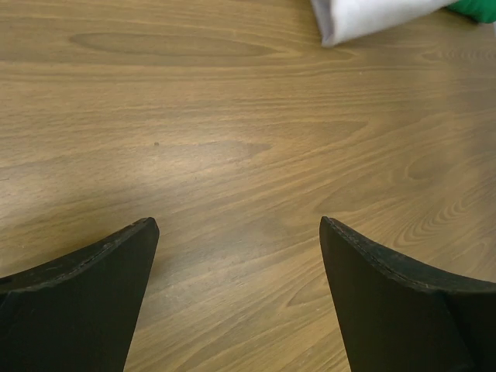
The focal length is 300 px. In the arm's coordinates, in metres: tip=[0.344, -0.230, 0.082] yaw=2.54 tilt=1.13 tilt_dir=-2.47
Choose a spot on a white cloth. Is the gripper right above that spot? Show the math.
White cloth: at (343, 19)
Where the gripper would land: (189, 228)
Offset right in the picture ≈ 0.124 m
Offset up in the picture ≈ 0.185 m
Picture right, in the arm's axes = (cos(yaw), sin(yaw)) = (cos(2.54), sin(2.54)) = (-0.824, 0.566)
Picture up, in the arm's axes = (-sin(yaw), cos(yaw)) = (-0.566, -0.824)
Move = offset right × picture right + offset up × picture up = 0.124 × (-0.824, 0.566) + 0.185 × (-0.566, -0.824) = (-0.207, -0.082) m
Goal = tip + move = (0.344, -0.230) + (-0.207, -0.082) = (0.137, -0.312) m
Distance to move = √((-0.207)² + (-0.082)²) = 0.223 m
Lined up (within 0.02 m)? 0.223 ≥ 0.02, so no
